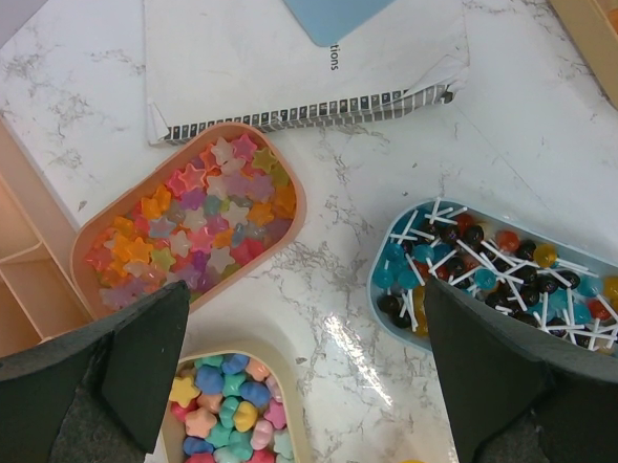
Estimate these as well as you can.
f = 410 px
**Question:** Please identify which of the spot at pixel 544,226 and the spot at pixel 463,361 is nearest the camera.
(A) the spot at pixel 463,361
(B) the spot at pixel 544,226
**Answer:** A

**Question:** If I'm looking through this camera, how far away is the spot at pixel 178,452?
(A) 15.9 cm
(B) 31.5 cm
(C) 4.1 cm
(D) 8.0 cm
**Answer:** B

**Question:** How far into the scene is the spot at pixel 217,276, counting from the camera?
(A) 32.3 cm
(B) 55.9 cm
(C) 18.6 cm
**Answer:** A

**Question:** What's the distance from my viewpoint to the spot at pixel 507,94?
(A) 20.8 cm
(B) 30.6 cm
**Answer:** B

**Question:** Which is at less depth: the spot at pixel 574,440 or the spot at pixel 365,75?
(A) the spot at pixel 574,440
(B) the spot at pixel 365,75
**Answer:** A

